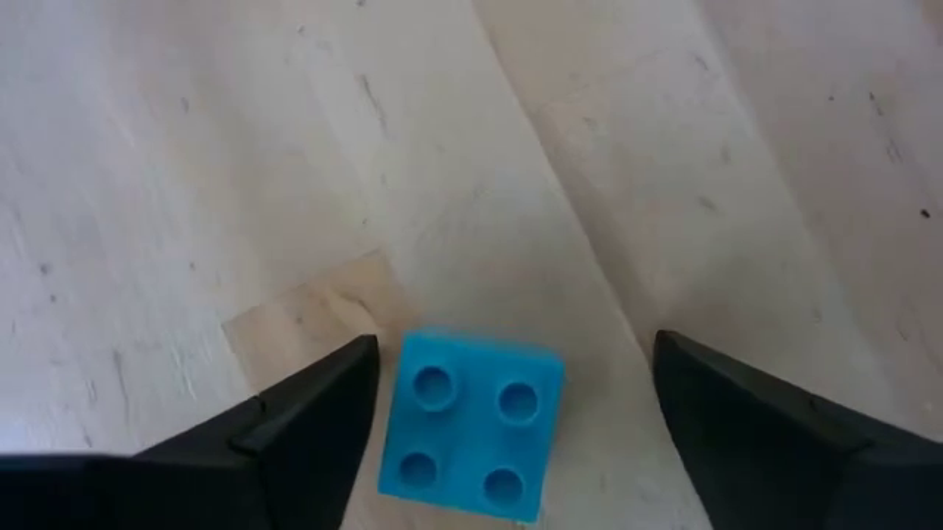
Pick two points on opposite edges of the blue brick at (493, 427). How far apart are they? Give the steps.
Physical size ≈ 3.0 cm
Endpoints: (390, 408), (551, 438)
Size in pixels = √((551 - 390)² + (438 - 408)²) = 164 px
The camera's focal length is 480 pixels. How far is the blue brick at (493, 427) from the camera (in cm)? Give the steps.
Depth = focal length · physical size / size in pixels = 480 · 3.0 / 164 = 8.8 cm
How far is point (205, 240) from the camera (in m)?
0.109
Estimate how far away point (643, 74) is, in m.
0.103
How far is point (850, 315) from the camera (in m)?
0.101
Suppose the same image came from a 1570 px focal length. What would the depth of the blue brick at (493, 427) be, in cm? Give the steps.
Depth = focal length · physical size / size in pixels = 1570 · 3.0 / 164 = 28.7 cm
